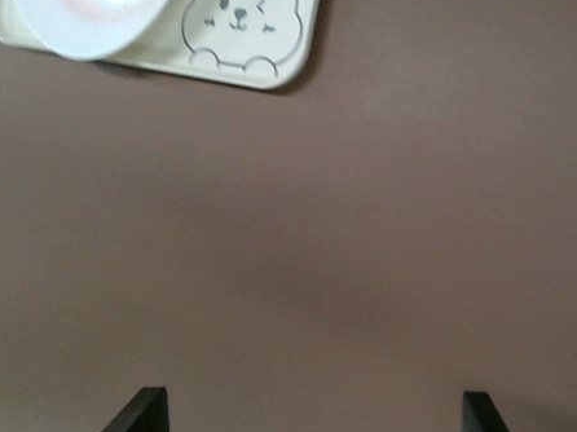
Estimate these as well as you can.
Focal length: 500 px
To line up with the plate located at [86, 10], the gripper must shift left.
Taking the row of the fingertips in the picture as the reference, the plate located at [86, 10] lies above it.
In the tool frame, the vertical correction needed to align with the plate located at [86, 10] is 216mm up.
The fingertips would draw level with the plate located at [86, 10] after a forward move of 317mm.
